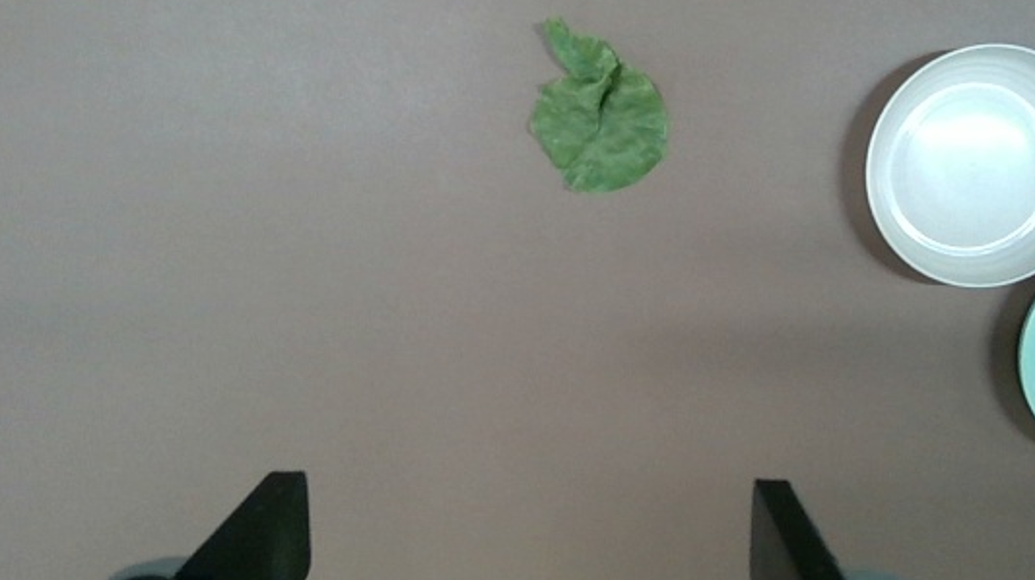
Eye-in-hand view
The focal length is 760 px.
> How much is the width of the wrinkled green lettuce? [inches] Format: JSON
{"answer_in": 4.1}
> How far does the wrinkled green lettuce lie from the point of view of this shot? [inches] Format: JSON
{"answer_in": 24.3}
